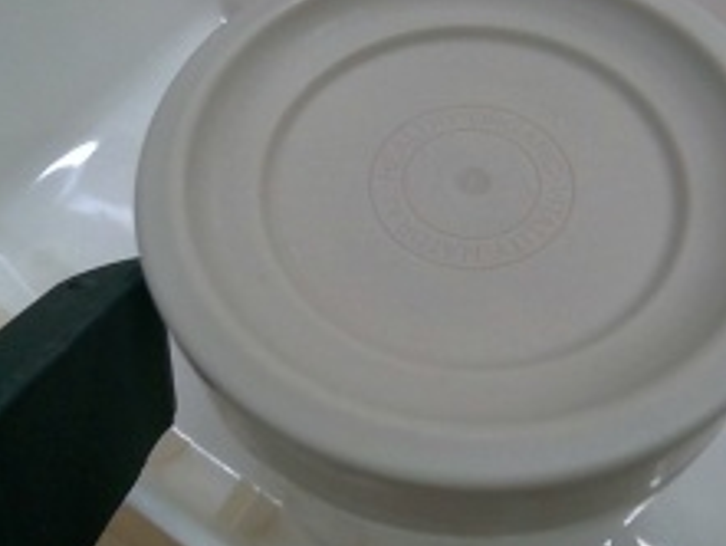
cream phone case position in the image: no cream phone case in view
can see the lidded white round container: true
